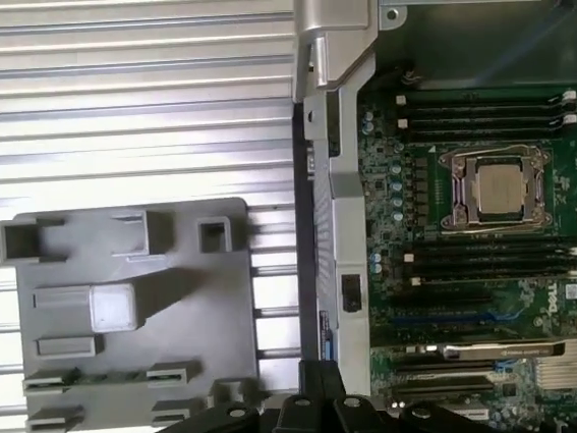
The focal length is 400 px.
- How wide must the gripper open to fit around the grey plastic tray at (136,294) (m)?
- 0.218 metres
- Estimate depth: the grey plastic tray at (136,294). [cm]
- 23.8 centimetres
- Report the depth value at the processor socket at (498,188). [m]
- 0.352 metres
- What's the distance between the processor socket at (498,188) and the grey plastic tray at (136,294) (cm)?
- 30.9 centimetres
